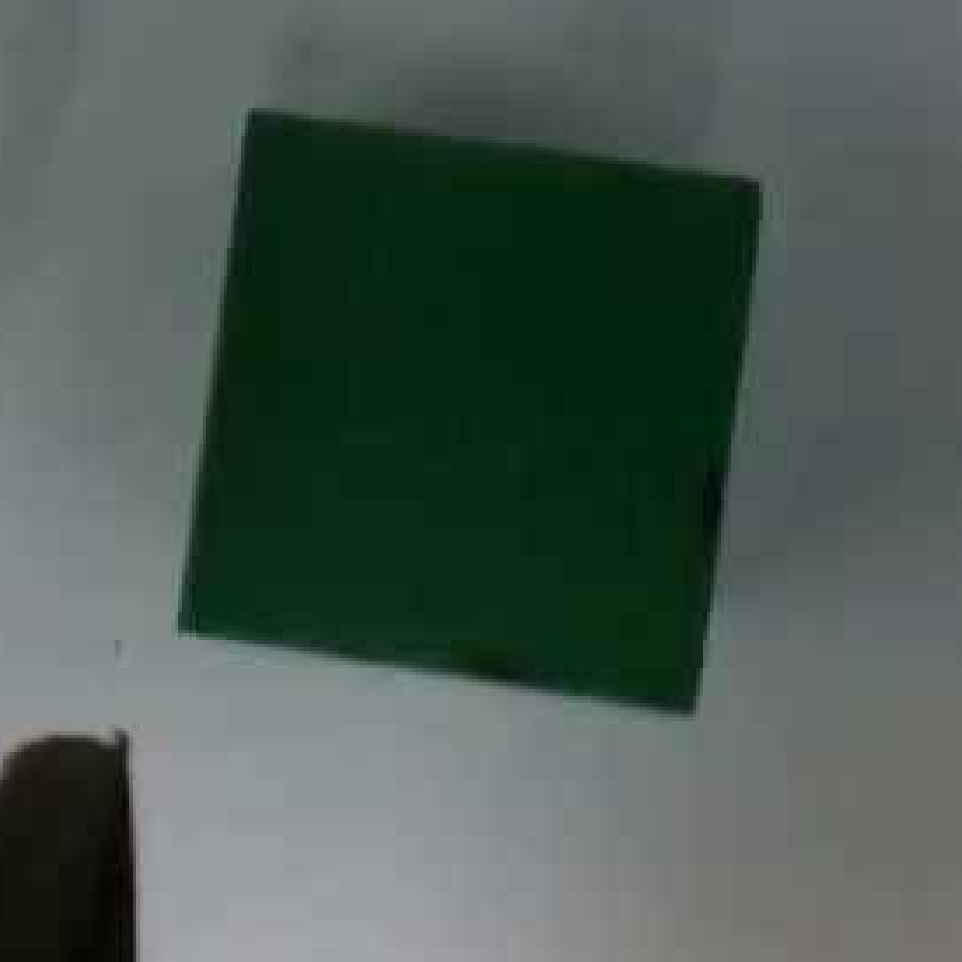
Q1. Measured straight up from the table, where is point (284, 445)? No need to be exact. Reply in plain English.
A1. It's 49 mm up.

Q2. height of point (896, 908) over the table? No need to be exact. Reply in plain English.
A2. Its height is 0 mm.

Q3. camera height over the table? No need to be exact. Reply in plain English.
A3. The camera is at 249 mm.

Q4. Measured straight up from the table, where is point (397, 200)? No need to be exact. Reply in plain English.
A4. It's 48 mm up.

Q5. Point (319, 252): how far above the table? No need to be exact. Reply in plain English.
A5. It's 49 mm up.

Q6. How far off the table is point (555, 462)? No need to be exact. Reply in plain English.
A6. Its height is 50 mm.

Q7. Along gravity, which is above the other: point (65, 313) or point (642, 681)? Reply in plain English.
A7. It's point (642, 681).

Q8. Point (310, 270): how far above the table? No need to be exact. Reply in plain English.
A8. Its height is 49 mm.

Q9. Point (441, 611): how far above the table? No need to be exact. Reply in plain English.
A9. Its height is 49 mm.

